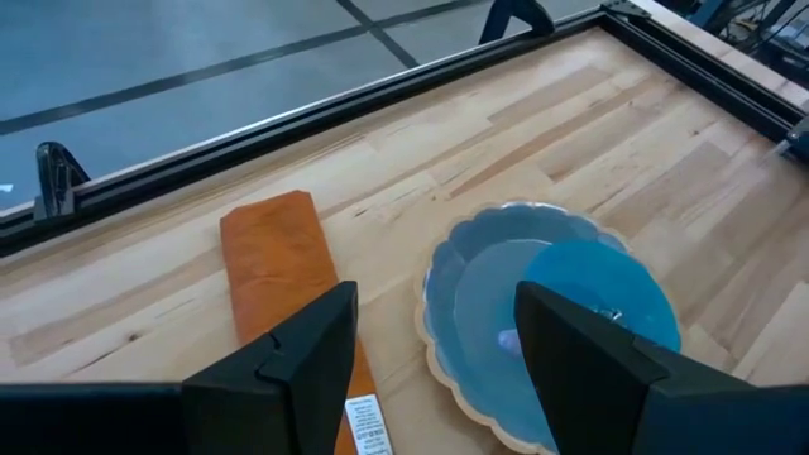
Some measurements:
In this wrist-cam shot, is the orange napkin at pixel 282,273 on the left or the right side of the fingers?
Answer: Should be left.
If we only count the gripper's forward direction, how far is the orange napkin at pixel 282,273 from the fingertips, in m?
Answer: 0.181 meters more.
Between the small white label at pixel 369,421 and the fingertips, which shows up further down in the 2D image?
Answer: The small white label at pixel 369,421 is further down in the 2D image.
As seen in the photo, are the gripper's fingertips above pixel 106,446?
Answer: Yes.
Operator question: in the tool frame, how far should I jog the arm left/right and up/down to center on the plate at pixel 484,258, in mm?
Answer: The in-plane displacement from the gripper axis to the plate at pixel 484,258 amounts to 57 millimeters right and 90 millimeters down.
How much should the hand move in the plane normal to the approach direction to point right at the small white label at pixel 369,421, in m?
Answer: It's 0.034 meters left and 0.146 meters down.
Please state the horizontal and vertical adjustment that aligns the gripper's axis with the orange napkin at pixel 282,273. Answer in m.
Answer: Move the gripper 0.105 meters left and 0.079 meters down.
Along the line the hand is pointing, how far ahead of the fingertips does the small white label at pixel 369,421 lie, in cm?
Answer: 10.5 centimeters forward.
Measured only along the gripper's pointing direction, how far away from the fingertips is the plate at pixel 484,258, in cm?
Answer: About 23.5 centimeters, forward only.
